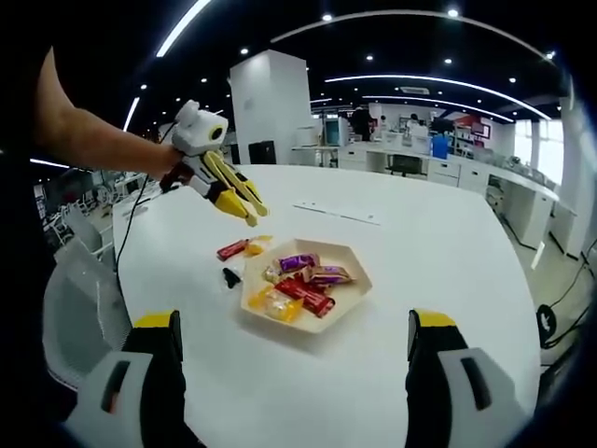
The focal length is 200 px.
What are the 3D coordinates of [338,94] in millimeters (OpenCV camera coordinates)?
(1375, -4227, 5189)

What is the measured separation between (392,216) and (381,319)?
0.372 metres

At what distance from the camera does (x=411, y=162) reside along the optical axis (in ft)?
8.875

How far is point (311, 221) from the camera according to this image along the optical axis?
548mm

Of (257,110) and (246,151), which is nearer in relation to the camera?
(257,110)

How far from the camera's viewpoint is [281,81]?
2.576m

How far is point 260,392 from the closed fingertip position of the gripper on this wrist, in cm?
15.3

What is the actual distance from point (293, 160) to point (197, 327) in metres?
3.192

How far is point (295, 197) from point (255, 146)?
2524 millimetres

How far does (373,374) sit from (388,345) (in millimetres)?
48

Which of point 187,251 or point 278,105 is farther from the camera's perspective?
point 278,105

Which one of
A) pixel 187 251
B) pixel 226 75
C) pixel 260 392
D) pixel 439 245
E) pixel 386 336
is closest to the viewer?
pixel 260 392

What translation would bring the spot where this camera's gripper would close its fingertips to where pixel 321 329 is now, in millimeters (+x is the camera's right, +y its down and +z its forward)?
(21, 72, 91)

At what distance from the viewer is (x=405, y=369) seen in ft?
0.543

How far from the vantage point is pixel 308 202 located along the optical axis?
68.5 centimetres

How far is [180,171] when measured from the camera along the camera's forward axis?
0.254 m

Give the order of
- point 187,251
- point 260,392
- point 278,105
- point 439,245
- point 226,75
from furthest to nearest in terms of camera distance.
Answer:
point 226,75
point 278,105
point 187,251
point 439,245
point 260,392

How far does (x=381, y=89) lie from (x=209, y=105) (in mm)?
5383

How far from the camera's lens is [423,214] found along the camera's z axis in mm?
524

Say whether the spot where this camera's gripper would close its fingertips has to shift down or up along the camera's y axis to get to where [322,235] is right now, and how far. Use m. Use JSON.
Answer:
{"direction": "up", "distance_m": 0.032}

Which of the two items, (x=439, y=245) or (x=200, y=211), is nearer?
(x=439, y=245)

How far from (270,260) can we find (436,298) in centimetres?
31.4

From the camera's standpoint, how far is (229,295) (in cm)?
31.8

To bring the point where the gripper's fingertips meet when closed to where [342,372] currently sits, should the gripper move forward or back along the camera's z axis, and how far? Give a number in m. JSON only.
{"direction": "forward", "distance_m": 0.055}

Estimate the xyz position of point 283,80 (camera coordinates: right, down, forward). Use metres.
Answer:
(-0.202, -2.408, 2.600)

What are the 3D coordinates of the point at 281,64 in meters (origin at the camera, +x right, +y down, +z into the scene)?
(-0.236, -2.707, 2.470)

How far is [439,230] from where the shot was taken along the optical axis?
0.435 m
